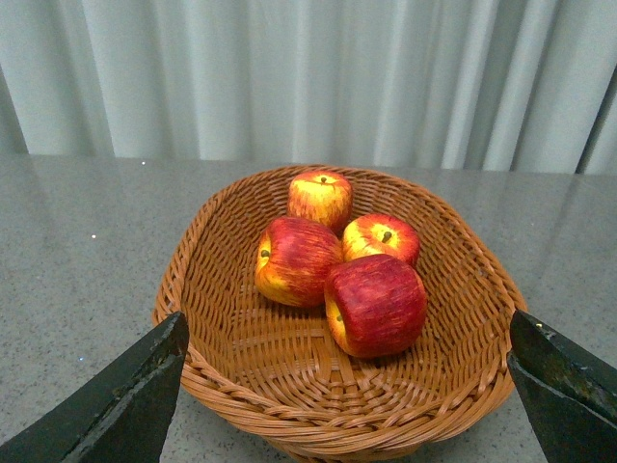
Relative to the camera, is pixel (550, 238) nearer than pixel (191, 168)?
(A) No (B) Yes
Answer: B
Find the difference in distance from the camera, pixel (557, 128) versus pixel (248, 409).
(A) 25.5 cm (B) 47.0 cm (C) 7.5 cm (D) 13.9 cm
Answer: B
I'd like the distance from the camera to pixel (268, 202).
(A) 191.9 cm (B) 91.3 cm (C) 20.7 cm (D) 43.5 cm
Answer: D
